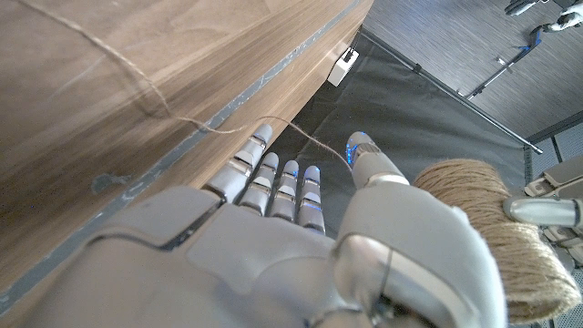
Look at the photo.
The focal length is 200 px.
For this photo, is the surface at (271, 61) or the surface at (532, 108) closer to the camera?
The surface at (271, 61)
Find the depth of the surface at (295, 108). Use mm. No need to be exact.
552 mm
Is the surface at (529, 271) more in the foreground than the surface at (482, 32)? (yes/no)
Yes
Which sits in front relative to the camera, the surface at (502, 97) or the surface at (281, 110)?
The surface at (281, 110)
Please give distance of the surface at (281, 110) from the surface at (271, 61). Use mm. No need to be exact.
175 mm
How far is the surface at (482, 32) to the surface at (295, 108) in mm? No need to be exact.
1805 mm
